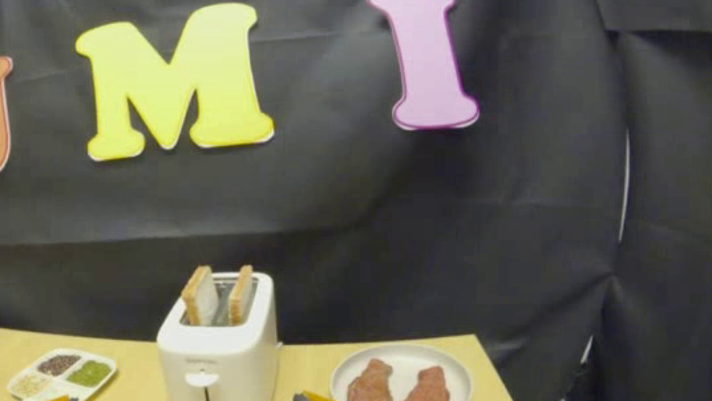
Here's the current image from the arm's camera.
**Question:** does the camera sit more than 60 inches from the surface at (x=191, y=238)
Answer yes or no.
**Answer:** no

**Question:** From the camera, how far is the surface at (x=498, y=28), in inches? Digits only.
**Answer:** 32.0

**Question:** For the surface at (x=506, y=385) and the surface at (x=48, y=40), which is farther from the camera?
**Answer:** surface at (x=506, y=385)

